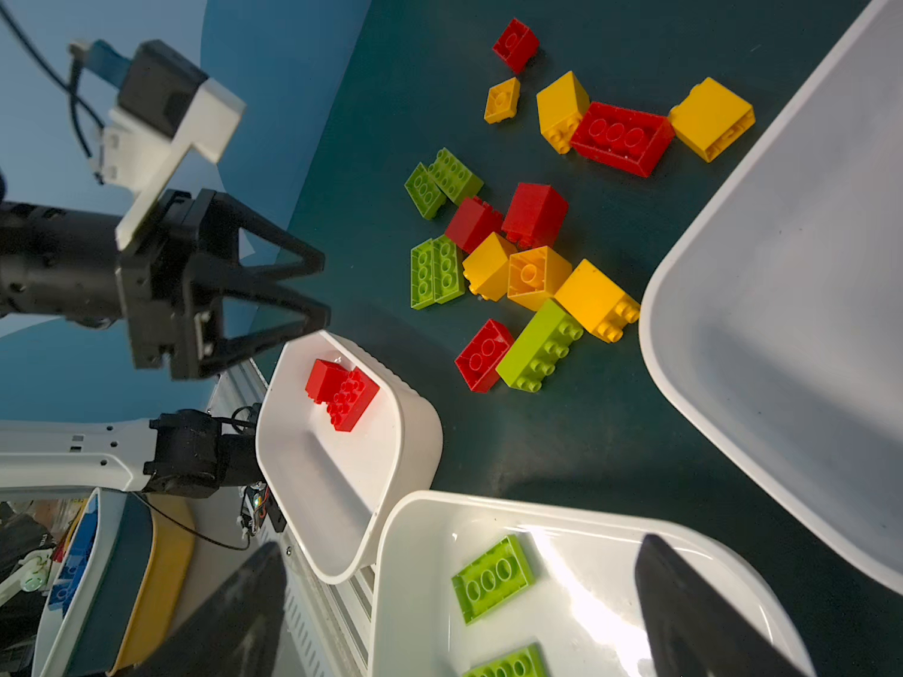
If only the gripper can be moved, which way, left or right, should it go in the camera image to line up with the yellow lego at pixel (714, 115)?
Right
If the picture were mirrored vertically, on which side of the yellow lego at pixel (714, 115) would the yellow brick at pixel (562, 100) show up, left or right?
Left
